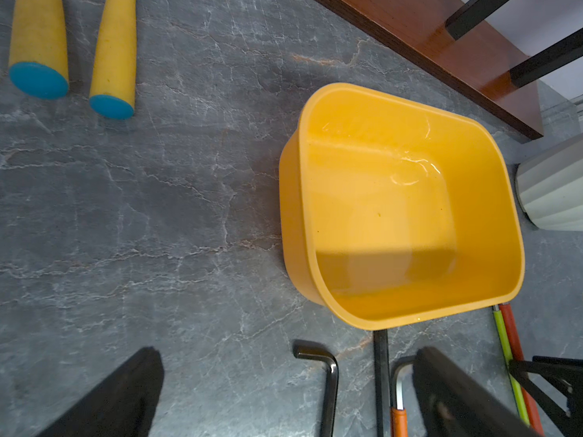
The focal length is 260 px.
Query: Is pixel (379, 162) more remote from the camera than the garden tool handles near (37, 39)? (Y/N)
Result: Y.
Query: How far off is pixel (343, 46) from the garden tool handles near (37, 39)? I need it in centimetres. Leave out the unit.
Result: 27.0
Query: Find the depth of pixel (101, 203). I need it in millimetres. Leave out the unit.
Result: 169
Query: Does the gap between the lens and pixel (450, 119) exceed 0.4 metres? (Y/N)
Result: N.
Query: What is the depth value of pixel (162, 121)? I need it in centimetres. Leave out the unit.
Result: 19.5
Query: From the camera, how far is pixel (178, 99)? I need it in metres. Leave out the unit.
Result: 0.203
